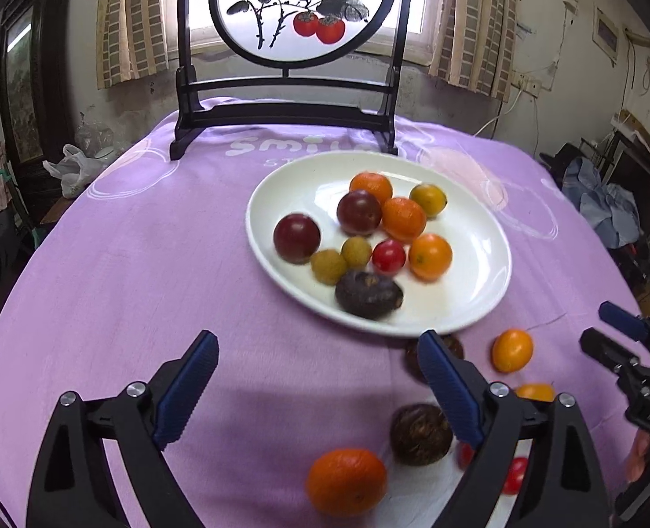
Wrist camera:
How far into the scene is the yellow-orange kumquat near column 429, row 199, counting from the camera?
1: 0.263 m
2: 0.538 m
1
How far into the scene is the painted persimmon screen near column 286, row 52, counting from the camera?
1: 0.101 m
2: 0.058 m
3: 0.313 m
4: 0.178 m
3
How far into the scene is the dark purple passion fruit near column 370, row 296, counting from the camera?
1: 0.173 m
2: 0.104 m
1
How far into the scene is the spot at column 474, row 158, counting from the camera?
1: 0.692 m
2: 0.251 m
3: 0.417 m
3
